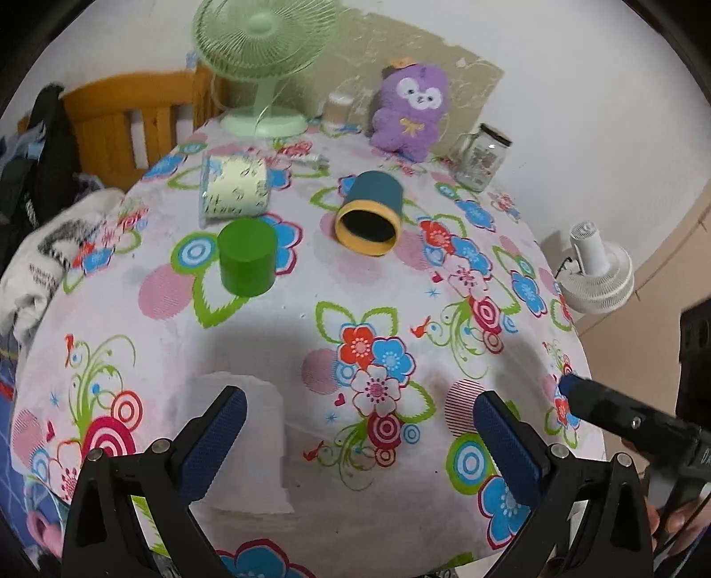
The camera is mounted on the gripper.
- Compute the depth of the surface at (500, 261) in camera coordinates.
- roughly 37.8 centimeters
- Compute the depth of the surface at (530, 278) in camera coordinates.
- roughly 38.5 centimeters
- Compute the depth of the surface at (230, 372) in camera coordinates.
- roughly 18.4 centimeters
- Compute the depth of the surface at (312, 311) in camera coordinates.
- roughly 23.4 centimeters
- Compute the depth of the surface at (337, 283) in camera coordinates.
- roughly 25.9 centimeters
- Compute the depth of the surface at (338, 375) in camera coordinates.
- roughly 20.9 centimeters
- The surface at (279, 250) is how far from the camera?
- roughly 26.0 centimeters
